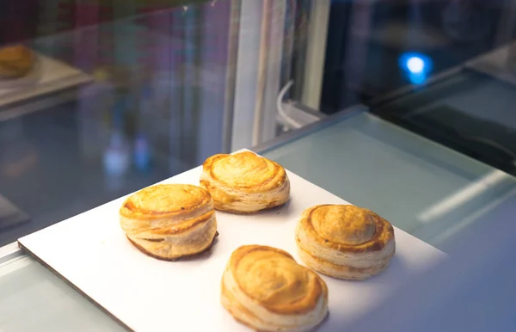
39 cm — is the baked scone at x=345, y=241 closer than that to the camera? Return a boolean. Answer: false
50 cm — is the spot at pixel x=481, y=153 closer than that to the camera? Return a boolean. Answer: false
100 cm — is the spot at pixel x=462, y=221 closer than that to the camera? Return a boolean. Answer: true
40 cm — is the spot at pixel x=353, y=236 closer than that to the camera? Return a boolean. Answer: false
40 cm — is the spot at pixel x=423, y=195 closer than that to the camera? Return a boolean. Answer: false
